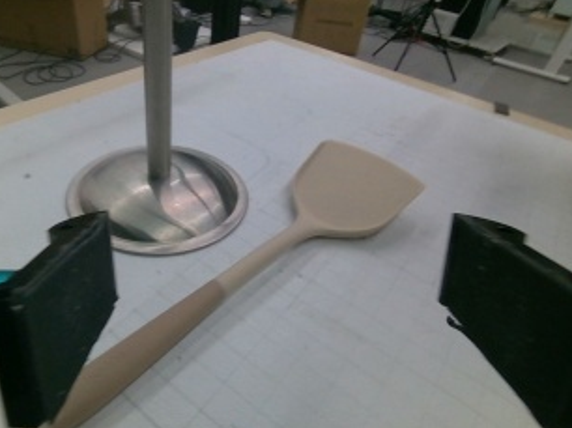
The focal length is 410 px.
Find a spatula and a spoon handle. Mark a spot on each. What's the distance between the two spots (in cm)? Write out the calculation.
Spatula: pixel (354, 189), depth ≈ 35.0 cm
Spoon handle: pixel (114, 369), depth ≈ 21.1 cm
Offset across the image ≈ 19.3 cm
Depth offset = 35.0 - 21.1 = 13.9 cm
Distance = sqrt(offset across the image^2 + depth offset^2) = sqrt(19.3^2 + 13.9^2) = 23.8 cm
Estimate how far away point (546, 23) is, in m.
3.526
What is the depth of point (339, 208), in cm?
34.0
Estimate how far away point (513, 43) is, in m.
3.518
